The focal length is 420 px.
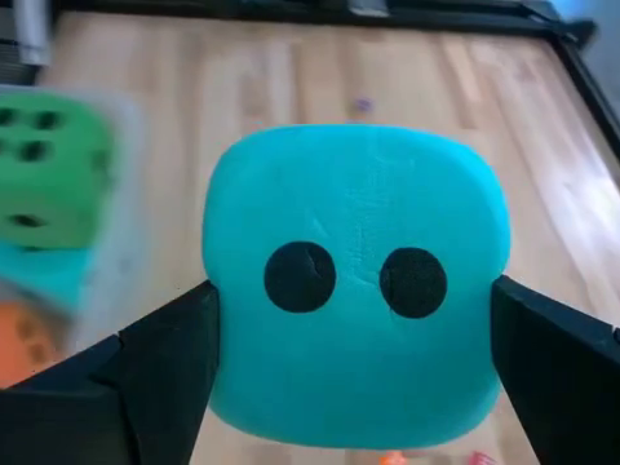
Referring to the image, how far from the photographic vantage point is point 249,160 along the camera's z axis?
0.102 meters

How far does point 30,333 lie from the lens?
0.989 feet

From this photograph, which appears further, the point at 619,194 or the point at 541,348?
the point at 619,194

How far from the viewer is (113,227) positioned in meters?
0.265

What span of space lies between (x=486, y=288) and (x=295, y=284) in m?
0.046

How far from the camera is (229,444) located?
13.00 inches

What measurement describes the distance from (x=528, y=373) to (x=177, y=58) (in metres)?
0.570

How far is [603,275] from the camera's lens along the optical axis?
1.464 ft

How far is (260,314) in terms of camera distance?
100 mm

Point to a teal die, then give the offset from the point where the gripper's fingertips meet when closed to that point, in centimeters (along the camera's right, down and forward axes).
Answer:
(41, 277), offset (-20.6, 1.4, 19.7)

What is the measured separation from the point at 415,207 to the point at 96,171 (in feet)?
0.783

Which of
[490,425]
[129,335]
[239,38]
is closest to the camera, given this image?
[129,335]

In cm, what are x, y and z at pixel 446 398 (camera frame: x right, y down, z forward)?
(3.3, 4.0, 9.9)

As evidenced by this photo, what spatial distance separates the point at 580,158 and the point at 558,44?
0.765 feet

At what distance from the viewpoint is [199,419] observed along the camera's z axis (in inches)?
3.51

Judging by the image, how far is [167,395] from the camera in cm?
7.4

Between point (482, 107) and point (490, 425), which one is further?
point (482, 107)

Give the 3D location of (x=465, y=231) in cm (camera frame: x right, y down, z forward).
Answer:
(3.8, 0.0, 10.1)
